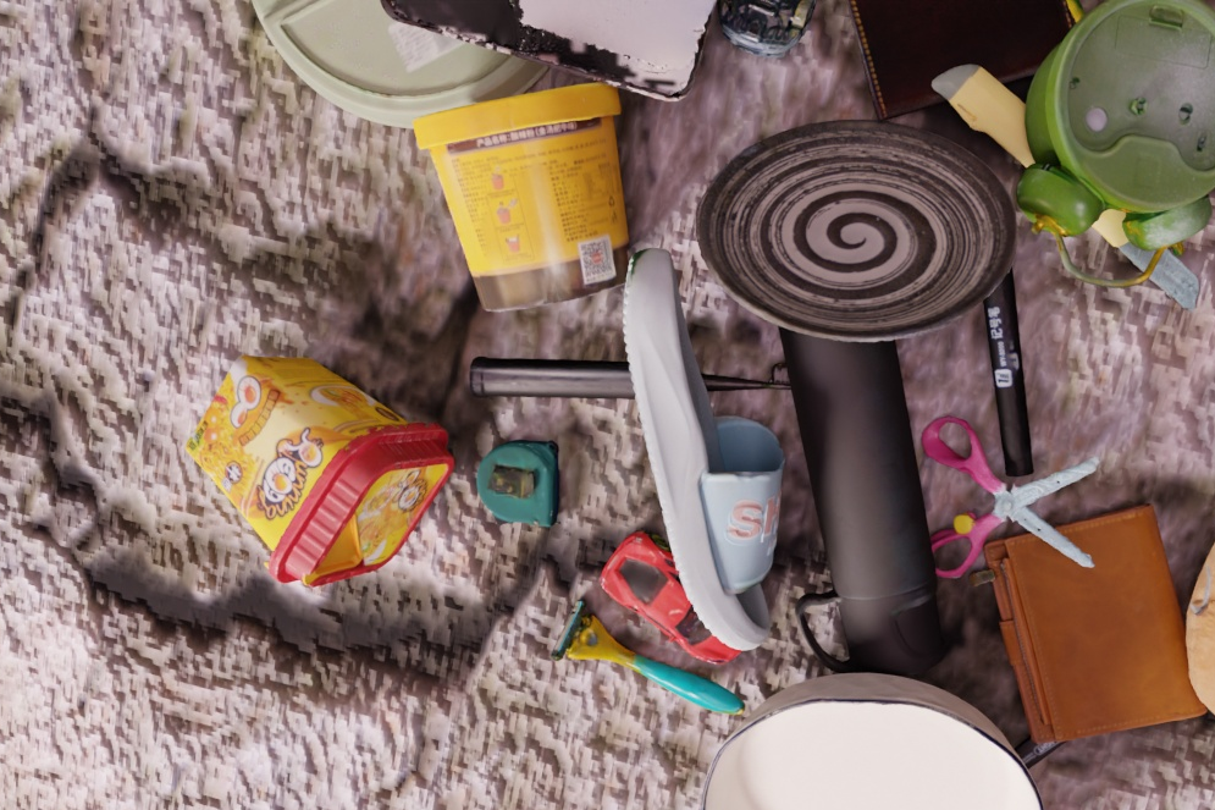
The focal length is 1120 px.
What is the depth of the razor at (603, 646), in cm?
74.1
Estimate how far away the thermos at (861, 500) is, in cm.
67.8
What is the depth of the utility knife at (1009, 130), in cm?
65.5
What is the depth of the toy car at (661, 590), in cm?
73.0
